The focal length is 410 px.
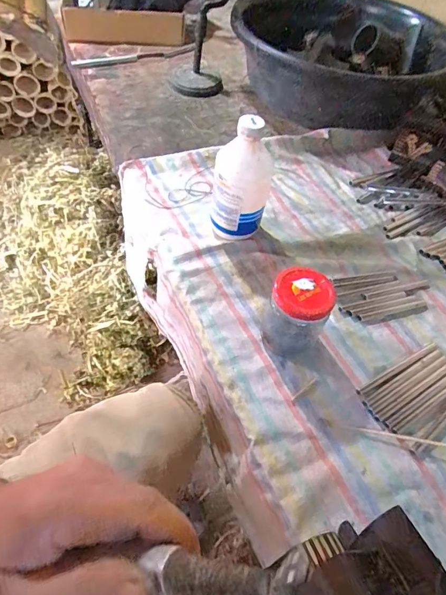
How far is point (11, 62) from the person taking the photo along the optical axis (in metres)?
1.275

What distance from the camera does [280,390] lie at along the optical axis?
1.489 feet

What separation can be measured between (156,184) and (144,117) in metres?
0.230

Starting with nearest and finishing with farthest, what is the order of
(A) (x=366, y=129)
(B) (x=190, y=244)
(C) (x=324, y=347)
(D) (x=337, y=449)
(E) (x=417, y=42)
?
(D) (x=337, y=449) < (C) (x=324, y=347) < (B) (x=190, y=244) < (A) (x=366, y=129) < (E) (x=417, y=42)

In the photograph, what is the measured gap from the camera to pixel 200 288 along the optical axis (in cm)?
53.1

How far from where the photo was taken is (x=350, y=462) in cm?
41.7

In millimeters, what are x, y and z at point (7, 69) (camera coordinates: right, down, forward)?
(-691, -732, 1299)

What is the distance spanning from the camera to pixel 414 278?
1.853ft

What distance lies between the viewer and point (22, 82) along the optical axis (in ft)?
4.403

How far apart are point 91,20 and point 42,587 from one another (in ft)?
3.412

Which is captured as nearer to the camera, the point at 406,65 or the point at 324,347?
the point at 324,347

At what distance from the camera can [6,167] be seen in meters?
1.352

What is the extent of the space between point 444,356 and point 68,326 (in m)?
0.880

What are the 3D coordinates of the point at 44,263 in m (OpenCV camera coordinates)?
(-0.481, -0.093, 1.106)

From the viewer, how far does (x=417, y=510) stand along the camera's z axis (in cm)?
39.1

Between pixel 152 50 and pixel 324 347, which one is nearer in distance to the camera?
pixel 324 347

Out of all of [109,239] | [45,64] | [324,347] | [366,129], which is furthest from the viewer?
[45,64]

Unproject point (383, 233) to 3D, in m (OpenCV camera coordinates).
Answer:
(0.242, -0.097, 0.619)

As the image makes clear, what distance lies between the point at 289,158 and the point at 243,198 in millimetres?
265

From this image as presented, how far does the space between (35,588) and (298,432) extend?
29.7 centimetres

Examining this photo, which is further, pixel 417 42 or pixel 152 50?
pixel 152 50

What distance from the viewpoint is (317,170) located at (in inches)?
27.98

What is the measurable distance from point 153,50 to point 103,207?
414 mm
